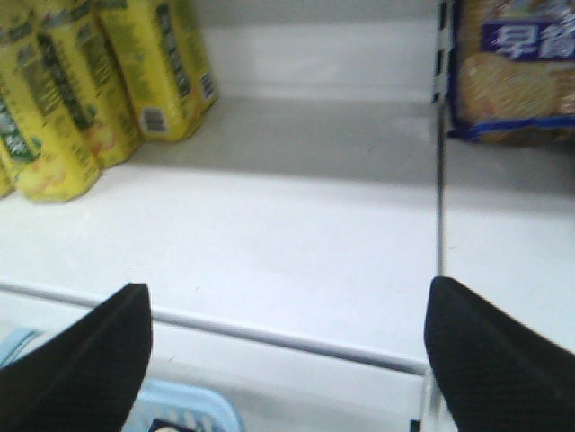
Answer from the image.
Input: the camera and the spot at pixel (231, 22) more than 24 cm apart? Answer yes or no.
Output: Yes
Input: the camera and the spot at pixel (437, 103) more than 100 cm apart? Answer yes or no.
Output: No
Input: the camera and the spot at pixel (571, 266) more than 20 cm apart? Answer yes or no.
Output: Yes
Input: the camera and the spot at pixel (210, 292) more than 20 cm apart? Answer yes or no.
Output: Yes
Input: the camera and the spot at pixel (323, 311) more than 18 cm apart? Answer yes or no.
Output: Yes
